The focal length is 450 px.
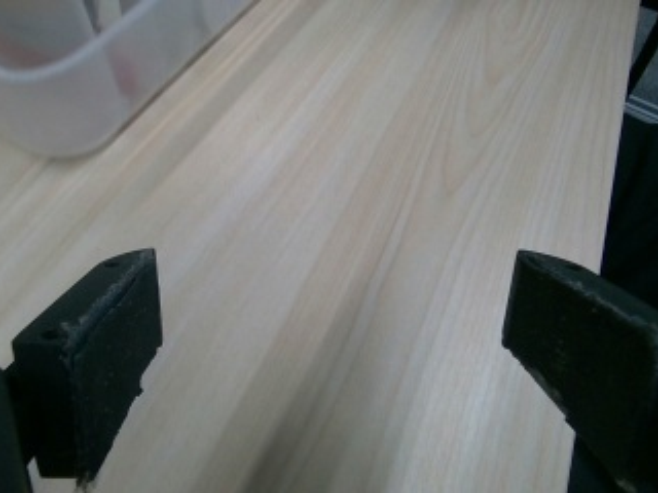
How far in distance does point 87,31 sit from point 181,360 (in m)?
0.115

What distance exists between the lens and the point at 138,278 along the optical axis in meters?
0.080

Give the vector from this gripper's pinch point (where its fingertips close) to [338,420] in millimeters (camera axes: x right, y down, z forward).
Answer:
(2, 49, 32)

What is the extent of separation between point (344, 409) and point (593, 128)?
19.2 cm

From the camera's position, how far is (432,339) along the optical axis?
16.5cm

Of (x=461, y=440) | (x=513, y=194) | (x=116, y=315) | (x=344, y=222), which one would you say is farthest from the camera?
(x=513, y=194)

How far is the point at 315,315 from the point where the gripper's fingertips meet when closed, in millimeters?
51

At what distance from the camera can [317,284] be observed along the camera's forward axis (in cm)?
16.8

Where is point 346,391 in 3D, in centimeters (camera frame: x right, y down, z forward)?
(0.6, 4.9, 15.1)

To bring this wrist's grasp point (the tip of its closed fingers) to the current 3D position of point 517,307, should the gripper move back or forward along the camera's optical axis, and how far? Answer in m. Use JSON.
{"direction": "back", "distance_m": 0.021}

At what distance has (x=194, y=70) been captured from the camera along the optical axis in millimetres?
210

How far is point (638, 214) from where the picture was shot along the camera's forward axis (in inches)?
12.21

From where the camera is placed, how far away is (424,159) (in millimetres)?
206

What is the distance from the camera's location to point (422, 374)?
158 mm

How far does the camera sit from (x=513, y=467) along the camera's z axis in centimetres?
14.8

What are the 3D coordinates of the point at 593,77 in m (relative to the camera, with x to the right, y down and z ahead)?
(0.144, -0.093, 0.256)

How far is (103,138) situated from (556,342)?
170 mm

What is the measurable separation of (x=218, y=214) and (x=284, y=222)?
0.026 meters

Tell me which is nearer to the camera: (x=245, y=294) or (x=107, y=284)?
(x=107, y=284)

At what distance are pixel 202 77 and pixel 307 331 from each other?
0.133 m

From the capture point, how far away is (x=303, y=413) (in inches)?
5.69

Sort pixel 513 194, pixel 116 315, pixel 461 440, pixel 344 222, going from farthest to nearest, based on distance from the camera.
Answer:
pixel 513 194, pixel 344 222, pixel 461 440, pixel 116 315

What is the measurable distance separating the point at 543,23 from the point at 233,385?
0.891ft

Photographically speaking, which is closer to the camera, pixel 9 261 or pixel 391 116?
pixel 9 261

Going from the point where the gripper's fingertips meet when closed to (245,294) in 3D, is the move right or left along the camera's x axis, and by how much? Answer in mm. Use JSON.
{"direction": "left", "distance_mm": 31}

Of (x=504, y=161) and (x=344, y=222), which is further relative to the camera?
(x=504, y=161)

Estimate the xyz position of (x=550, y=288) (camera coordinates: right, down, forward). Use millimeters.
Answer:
(40, 8, 84)
